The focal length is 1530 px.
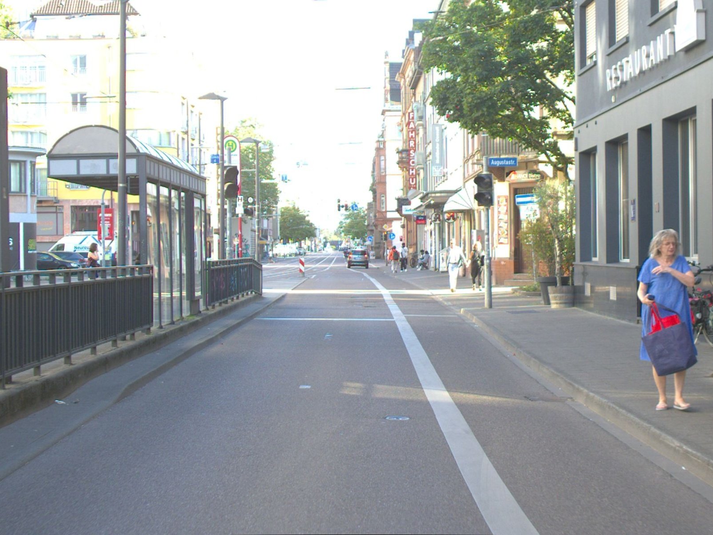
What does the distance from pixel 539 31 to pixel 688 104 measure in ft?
64.4

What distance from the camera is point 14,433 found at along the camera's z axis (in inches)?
463

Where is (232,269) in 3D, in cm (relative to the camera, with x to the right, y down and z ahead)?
(-247, 3, 3058)

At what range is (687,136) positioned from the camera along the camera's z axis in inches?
955

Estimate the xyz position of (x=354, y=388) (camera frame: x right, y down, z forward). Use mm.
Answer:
(-18, 1301, 16617)

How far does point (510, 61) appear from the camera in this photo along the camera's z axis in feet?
139

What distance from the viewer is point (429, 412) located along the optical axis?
14.3 meters

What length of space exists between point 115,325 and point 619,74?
1553cm

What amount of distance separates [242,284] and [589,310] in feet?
24.2

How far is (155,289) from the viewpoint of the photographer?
20187 millimetres

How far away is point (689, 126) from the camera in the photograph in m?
24.3

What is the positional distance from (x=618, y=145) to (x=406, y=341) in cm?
793

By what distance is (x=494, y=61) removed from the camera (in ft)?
138

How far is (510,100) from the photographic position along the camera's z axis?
140 ft

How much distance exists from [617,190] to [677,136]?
18.1 ft

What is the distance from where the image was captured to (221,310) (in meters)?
28.5

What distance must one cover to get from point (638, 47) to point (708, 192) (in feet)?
16.8

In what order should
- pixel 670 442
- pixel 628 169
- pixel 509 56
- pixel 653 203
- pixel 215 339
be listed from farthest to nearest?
1. pixel 509 56
2. pixel 628 169
3. pixel 653 203
4. pixel 215 339
5. pixel 670 442

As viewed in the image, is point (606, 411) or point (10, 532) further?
point (606, 411)

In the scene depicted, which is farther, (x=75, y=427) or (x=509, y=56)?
(x=509, y=56)

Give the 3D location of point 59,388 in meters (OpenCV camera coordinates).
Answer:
(-2.63, 1.06, 13.48)

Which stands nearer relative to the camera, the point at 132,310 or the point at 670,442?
the point at 670,442

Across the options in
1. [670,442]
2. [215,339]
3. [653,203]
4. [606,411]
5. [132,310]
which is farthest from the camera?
[653,203]
